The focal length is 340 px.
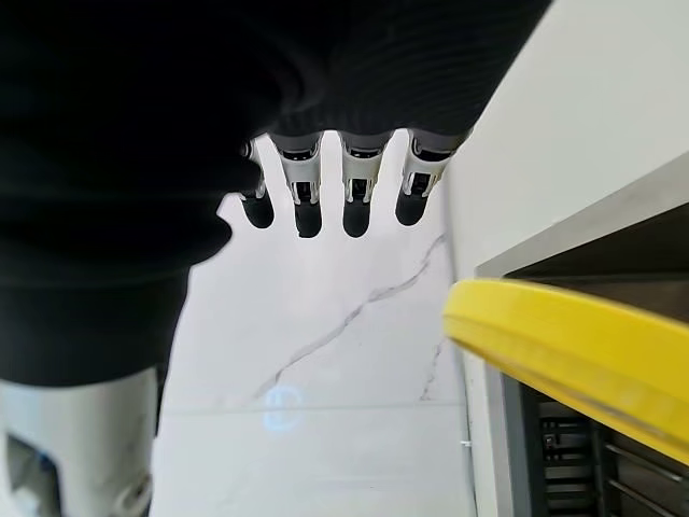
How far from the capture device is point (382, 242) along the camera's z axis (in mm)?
537

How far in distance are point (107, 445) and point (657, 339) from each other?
10.1 centimetres

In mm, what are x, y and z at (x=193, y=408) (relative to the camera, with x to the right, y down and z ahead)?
(-209, 204, 524)

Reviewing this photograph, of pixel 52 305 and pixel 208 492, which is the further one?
pixel 208 492

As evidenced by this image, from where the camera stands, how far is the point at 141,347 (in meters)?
0.062

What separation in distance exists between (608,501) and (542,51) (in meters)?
0.413

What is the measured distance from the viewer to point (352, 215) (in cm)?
17.5

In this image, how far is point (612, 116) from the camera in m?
0.223

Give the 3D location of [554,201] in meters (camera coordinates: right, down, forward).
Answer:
(0.192, -0.063, 0.292)

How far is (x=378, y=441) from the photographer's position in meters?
0.498

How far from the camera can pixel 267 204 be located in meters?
0.183

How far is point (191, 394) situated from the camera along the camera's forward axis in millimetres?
527

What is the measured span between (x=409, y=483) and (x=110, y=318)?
540 millimetres

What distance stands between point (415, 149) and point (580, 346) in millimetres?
83

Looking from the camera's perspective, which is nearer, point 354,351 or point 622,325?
point 622,325

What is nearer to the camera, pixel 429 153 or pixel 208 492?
pixel 429 153

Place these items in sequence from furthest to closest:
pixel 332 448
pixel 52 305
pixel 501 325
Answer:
1. pixel 332 448
2. pixel 501 325
3. pixel 52 305

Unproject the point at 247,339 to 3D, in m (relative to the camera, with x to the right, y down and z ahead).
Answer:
(-0.129, 0.100, 0.533)

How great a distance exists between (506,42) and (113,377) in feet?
0.295

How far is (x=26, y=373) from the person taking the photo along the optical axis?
5.1 centimetres

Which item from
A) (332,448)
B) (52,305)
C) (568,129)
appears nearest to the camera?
(52,305)

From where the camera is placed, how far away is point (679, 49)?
170mm

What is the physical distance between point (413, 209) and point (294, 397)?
42.2cm
